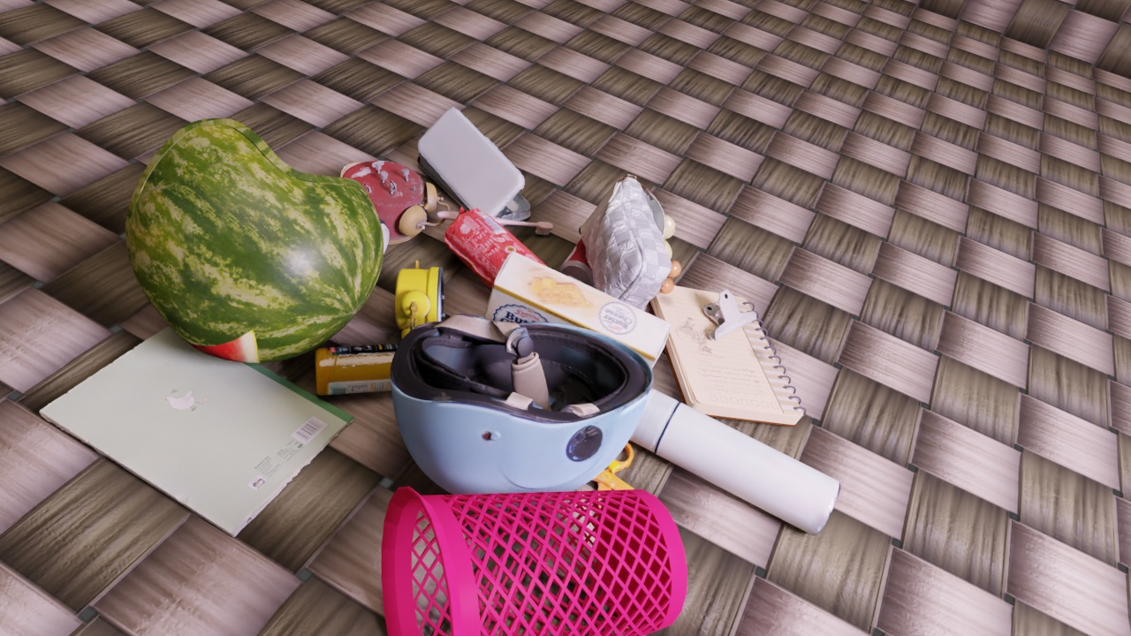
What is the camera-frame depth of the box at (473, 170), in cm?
121.9
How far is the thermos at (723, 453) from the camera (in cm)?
89.9
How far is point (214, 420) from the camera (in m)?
0.846
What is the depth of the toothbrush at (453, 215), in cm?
116.0
